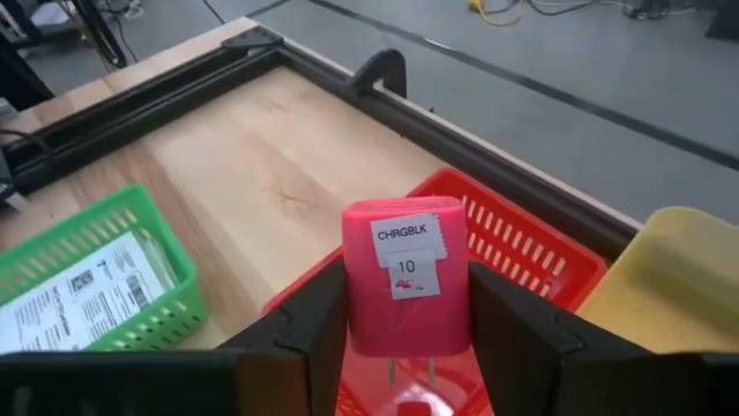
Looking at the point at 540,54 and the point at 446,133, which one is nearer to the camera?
the point at 446,133

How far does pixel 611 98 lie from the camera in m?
1.709

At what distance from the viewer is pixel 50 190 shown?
36.3 centimetres

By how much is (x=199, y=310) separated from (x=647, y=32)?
262.0 centimetres

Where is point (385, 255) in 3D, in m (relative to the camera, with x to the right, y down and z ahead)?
(0.003, 0.011, 0.090)

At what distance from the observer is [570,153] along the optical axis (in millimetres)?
1506

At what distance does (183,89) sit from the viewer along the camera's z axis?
42.6 cm

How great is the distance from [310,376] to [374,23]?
2663 mm

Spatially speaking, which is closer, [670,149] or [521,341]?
[521,341]

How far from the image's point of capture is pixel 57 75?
2.014 metres

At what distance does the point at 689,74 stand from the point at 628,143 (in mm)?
651

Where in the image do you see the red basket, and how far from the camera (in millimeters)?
(525, 247), 230 millimeters

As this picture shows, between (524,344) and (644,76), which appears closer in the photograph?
(524,344)

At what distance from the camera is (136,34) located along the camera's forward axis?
2639 mm

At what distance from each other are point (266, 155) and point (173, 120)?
14.0cm

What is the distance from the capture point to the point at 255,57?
1.522 ft

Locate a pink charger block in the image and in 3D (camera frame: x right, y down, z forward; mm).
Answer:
[404,277], at (8, 16, 90)

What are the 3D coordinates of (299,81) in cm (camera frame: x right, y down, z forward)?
(-8.5, -15.4, 44.5)

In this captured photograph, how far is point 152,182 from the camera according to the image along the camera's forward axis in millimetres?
358
